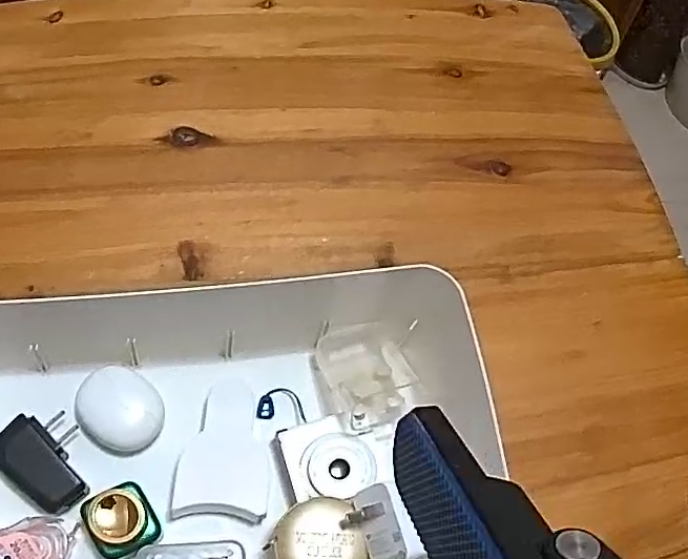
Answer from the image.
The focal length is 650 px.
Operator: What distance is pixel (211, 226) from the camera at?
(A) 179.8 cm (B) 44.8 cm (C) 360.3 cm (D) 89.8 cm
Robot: B
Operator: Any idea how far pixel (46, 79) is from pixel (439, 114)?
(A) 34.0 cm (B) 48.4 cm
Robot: A
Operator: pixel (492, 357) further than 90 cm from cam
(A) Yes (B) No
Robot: B
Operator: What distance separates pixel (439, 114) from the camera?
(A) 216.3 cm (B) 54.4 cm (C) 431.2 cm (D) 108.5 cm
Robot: B
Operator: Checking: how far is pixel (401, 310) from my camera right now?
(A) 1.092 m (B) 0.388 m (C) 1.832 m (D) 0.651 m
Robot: B
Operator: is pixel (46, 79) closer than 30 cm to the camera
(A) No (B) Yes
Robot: A
